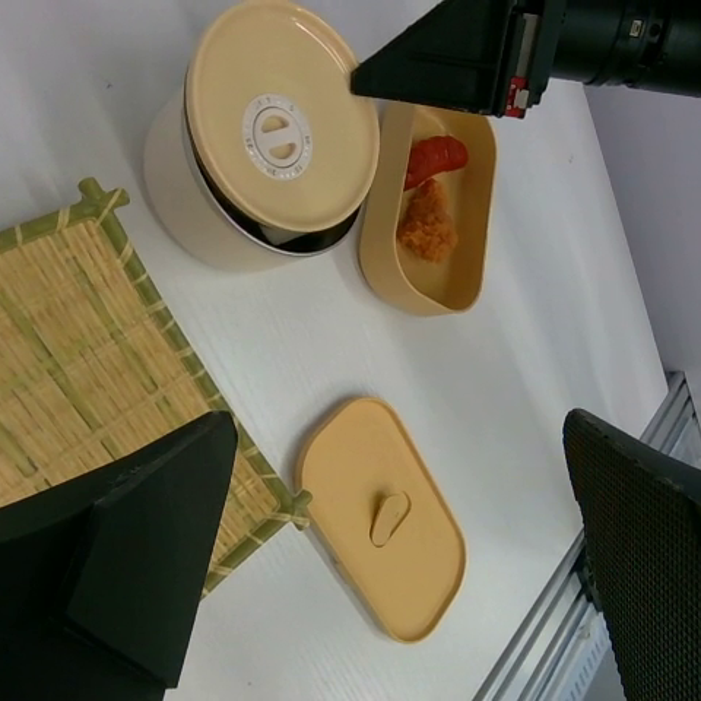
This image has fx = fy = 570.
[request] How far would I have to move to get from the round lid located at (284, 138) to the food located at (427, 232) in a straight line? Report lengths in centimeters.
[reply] 16.0 cm
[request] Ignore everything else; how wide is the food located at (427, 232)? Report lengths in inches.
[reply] 1.6 in
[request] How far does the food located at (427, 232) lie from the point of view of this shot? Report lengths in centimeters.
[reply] 43.5 cm
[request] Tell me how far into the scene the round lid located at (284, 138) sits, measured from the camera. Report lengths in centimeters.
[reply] 30.0 cm
